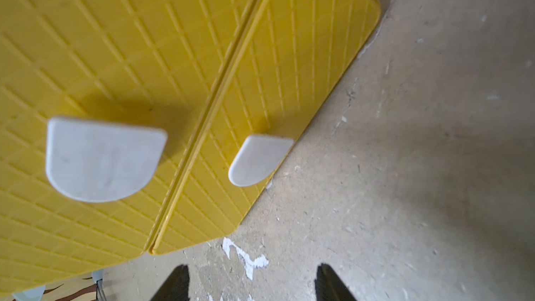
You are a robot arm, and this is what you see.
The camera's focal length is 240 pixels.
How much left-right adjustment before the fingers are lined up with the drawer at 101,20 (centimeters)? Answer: Roughly 4.1cm to the left for the drawer at 101,20.
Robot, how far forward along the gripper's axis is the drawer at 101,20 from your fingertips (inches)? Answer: The drawer at 101,20 is 0.3in ahead.
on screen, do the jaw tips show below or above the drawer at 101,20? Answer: The jaw tips appear below the drawer at 101,20 in the 2D image.
